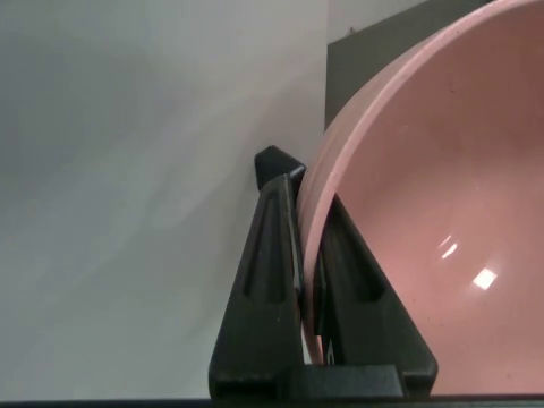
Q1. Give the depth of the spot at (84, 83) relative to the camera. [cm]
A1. about 7.7 cm

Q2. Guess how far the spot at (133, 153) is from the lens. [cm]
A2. about 9.5 cm

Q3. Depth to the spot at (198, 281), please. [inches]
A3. about 5.9 in

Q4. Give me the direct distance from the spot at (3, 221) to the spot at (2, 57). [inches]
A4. about 1.4 in

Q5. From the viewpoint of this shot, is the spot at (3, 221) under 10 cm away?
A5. yep

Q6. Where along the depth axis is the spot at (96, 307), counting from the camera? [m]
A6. about 0.114 m

